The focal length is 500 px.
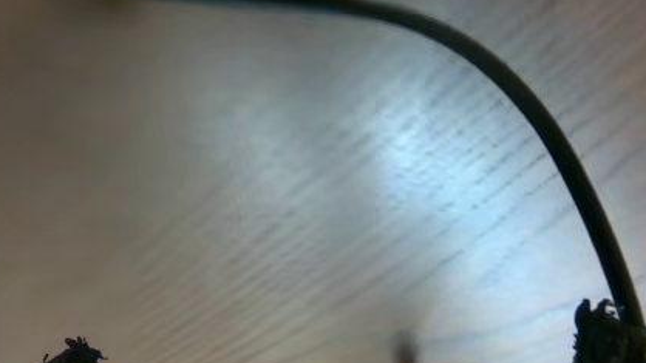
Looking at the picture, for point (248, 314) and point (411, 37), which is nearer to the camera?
point (411, 37)

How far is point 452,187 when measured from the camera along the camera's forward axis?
16.1cm

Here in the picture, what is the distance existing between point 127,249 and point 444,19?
0.12m

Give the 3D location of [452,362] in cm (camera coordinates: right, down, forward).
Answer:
(6.1, 8.6, 23.6)

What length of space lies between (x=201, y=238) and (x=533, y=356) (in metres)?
0.17

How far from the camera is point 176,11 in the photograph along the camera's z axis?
0.386ft

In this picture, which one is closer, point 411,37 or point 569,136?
point 411,37

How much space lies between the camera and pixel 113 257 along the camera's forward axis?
0.17 m

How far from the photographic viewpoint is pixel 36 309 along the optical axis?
188 millimetres

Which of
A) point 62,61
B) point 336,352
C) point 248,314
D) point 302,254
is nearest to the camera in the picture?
point 62,61

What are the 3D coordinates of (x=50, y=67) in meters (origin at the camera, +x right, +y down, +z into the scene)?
(-0.068, -0.028, 0.124)

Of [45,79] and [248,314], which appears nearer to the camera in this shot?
[45,79]

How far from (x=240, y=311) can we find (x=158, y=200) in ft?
0.21

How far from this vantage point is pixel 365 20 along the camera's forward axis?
0.401ft

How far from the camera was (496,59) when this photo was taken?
13.1 cm

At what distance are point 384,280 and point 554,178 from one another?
70mm

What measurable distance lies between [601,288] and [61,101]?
20.7 centimetres

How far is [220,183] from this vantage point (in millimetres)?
153

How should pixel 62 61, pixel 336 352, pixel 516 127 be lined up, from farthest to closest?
1. pixel 336 352
2. pixel 516 127
3. pixel 62 61

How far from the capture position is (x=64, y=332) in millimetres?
200

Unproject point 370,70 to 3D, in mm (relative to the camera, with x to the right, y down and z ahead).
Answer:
(12, -29, 131)

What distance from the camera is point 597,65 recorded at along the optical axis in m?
0.14

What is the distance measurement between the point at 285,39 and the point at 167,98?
3.5cm
